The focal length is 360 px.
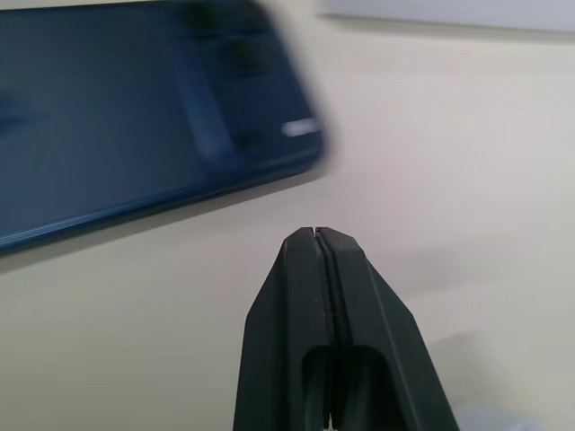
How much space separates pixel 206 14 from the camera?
133 millimetres

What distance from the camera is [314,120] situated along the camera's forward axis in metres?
0.129

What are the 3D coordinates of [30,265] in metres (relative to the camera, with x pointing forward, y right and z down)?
(0.098, -0.070, 0.014)

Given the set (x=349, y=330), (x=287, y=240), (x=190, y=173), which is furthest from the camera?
(x=190, y=173)

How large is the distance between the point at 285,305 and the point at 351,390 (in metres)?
0.018

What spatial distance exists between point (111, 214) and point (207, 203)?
0.094 feet

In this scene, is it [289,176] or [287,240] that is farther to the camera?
[289,176]

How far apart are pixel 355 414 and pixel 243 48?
0.405 ft

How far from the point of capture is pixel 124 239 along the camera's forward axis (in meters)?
0.107

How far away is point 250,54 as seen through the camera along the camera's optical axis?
0.131 m

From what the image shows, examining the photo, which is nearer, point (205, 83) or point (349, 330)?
point (349, 330)

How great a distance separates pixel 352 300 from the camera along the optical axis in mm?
65

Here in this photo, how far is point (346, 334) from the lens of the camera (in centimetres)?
6.1

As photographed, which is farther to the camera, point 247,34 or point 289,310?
point 247,34

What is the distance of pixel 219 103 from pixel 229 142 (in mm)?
15

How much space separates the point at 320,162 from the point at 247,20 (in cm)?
6.4

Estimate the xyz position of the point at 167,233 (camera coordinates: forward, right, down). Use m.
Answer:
(0.110, -0.036, 0.006)

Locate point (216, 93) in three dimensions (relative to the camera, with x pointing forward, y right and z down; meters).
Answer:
(0.123, -0.023, -0.042)

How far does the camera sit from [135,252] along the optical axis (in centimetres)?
10.6

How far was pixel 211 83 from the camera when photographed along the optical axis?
0.124m

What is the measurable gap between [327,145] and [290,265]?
0.068 metres

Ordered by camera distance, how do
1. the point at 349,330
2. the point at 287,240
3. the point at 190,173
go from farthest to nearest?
the point at 190,173 > the point at 287,240 > the point at 349,330

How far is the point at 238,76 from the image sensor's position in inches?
5.00
